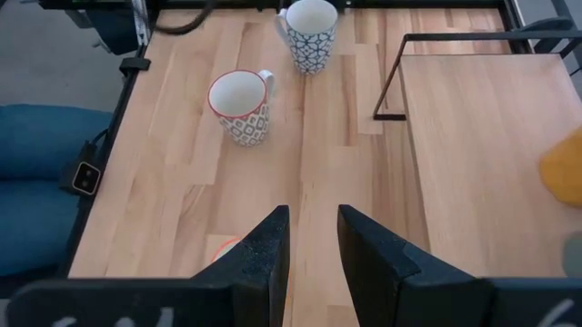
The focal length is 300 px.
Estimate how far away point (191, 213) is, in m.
0.459
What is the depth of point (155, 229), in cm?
45.1
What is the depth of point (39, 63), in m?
1.745
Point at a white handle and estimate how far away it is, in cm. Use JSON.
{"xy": [265, 74], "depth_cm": 44.8}
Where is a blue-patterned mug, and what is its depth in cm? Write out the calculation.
Pixel: (310, 16)
Edges: (288, 46), (337, 21)
Size in pixels = sqrt((337 - 288)**2 + (46 - 21)**2) = 55 px
Real size ~ 8.8 cm
Depth = focal length * real size / size in pixels = 300 * 8.8 / 55 = 48.0 cm
